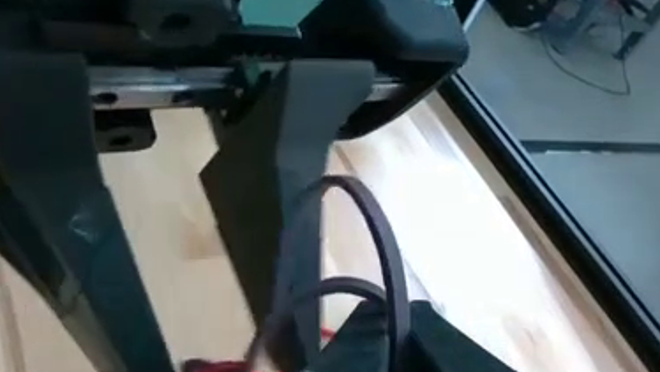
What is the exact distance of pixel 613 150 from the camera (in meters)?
2.483

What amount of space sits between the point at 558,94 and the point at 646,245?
876mm

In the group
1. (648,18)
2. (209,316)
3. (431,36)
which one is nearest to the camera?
(431,36)

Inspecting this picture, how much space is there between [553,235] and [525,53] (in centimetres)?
262.7

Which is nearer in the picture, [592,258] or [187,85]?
[187,85]

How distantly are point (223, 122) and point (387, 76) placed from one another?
5.2 centimetres

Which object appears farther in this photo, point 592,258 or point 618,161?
point 618,161

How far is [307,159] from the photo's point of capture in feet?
0.467

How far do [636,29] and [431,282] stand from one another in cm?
354.9

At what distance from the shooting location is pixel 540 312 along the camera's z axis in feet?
1.170

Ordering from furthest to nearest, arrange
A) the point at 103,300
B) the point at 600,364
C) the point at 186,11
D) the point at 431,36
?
1. the point at 600,364
2. the point at 431,36
3. the point at 186,11
4. the point at 103,300

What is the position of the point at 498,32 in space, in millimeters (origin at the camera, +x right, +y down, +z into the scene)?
(841, -759, 2893)

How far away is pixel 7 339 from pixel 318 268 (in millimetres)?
162

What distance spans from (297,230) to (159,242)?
173 millimetres

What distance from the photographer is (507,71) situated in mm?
2614

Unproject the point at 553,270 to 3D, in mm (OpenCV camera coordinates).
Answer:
(156, 59, 392)

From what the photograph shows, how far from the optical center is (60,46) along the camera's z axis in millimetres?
123

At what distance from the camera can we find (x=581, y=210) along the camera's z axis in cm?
204.8

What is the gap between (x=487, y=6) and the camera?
3.071 metres

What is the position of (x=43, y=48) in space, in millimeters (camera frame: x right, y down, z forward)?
(-57, -27, 118)

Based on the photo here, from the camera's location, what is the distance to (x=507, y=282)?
0.366 m

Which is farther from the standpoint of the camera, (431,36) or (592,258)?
(592,258)

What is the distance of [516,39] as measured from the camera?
2.904 meters
